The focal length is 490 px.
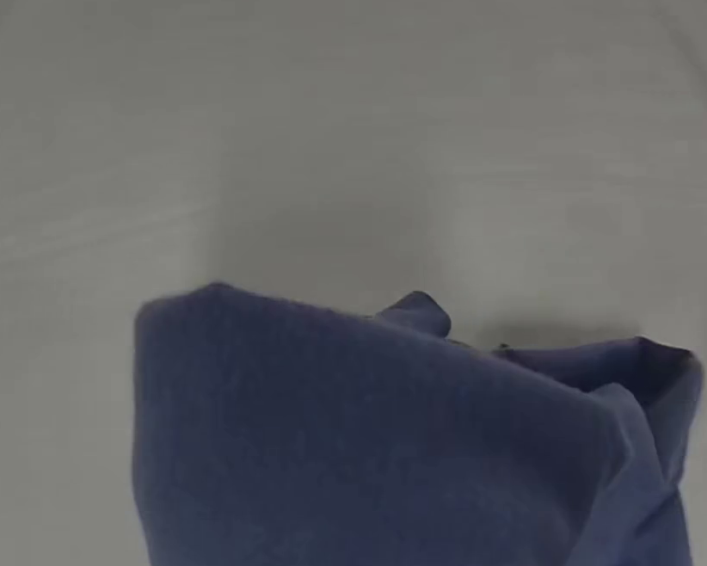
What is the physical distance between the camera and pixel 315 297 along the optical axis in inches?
8.04

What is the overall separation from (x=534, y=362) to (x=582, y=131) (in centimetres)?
12.7

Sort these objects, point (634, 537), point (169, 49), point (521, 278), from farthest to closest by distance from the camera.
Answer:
point (169, 49) > point (521, 278) > point (634, 537)

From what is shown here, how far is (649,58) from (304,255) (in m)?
0.24

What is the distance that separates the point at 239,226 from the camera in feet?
0.73

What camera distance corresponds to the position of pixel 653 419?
0.16 m

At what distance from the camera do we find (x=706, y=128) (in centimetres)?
22.6

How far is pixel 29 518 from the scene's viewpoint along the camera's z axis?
0.586 feet

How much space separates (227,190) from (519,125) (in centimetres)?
14.5

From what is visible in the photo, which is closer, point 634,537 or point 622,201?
point 634,537

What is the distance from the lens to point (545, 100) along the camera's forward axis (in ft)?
0.78

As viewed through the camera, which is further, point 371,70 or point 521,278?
point 371,70

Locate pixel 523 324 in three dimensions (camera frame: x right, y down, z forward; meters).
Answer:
(0.068, 0.015, 0.191)

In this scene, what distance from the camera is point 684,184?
0.21 meters

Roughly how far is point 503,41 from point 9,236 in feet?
1.00

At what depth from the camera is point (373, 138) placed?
235 mm

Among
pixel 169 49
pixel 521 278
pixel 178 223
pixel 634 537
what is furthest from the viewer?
pixel 169 49

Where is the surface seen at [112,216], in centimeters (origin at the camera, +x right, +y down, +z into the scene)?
(-12.4, -4.0, 23.7)

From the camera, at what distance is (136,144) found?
0.26m

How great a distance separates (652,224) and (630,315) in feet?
0.16

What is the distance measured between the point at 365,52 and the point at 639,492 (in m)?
0.25

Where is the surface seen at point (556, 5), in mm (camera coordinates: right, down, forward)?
(129, -185, 274)

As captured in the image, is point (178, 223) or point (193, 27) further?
point (193, 27)
